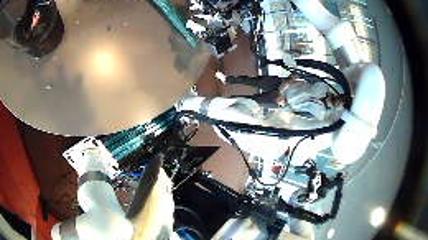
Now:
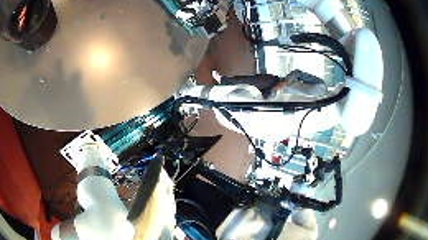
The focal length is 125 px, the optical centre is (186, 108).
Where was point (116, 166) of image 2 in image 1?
[116, 171]
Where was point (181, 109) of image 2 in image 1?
[182, 119]
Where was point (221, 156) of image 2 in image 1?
[219, 167]
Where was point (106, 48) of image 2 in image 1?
[110, 59]
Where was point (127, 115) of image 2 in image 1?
[129, 124]
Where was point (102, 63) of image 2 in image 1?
[107, 73]
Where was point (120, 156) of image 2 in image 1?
[121, 162]
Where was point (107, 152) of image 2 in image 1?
[108, 157]
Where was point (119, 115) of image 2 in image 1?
[121, 123]
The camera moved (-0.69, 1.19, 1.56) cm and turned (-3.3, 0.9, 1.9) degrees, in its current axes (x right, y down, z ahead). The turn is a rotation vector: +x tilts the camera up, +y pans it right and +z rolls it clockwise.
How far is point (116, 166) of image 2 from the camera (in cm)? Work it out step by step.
Same point in image 1: (116, 171)
Lens distortion: too large to triangulate
Depth by eye ≈ 38.6 cm
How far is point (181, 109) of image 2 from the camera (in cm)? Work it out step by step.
Same point in image 1: (182, 119)
Lens distortion: small
Without the rotation = (182, 119) rotated by (3.3, -0.9, -1.9) degrees = (180, 112)
Disparity in y = 112 - 109 = 3 px, too small to triangulate
Depth by eye ≈ 56.0 cm
